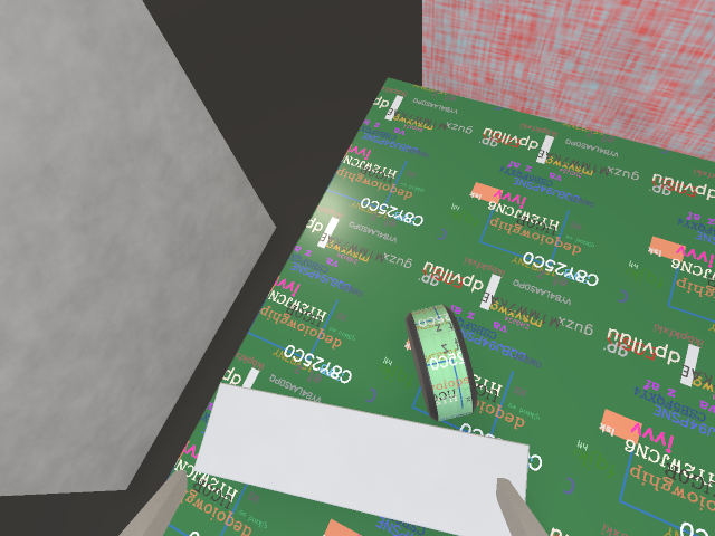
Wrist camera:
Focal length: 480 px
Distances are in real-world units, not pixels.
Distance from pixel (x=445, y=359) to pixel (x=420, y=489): 8.5 cm
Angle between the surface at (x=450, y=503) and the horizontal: 0°
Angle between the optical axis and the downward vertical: 24°
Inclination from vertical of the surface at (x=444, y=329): 72°
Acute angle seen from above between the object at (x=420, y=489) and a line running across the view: 12°
